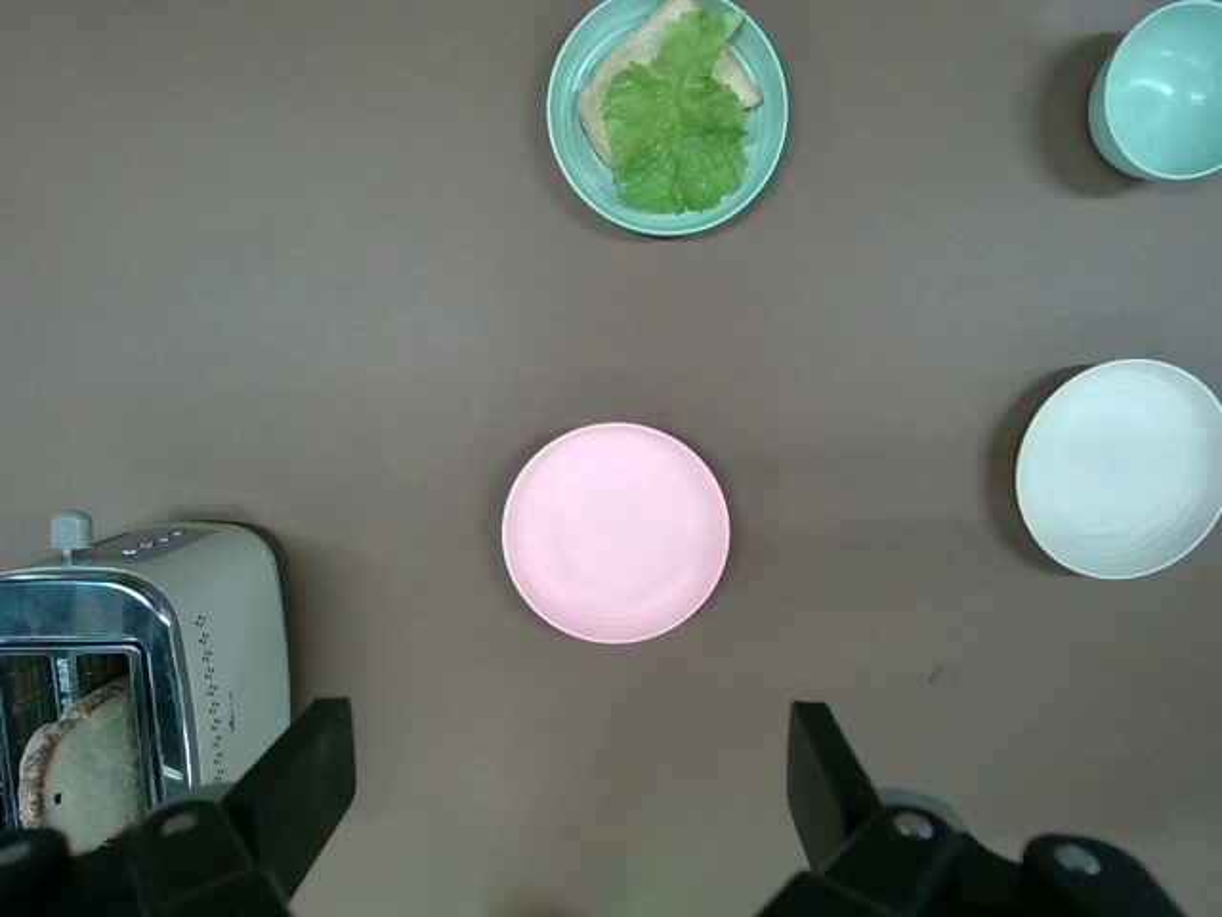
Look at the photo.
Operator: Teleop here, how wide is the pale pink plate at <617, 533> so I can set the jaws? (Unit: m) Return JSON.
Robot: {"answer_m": 0.202}
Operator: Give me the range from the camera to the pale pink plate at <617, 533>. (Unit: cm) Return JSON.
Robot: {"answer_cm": 66.9}
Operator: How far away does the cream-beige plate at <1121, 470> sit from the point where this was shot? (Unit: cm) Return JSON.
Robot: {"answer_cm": 66.0}
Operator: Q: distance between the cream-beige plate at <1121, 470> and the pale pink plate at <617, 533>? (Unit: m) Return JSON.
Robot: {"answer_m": 0.457}
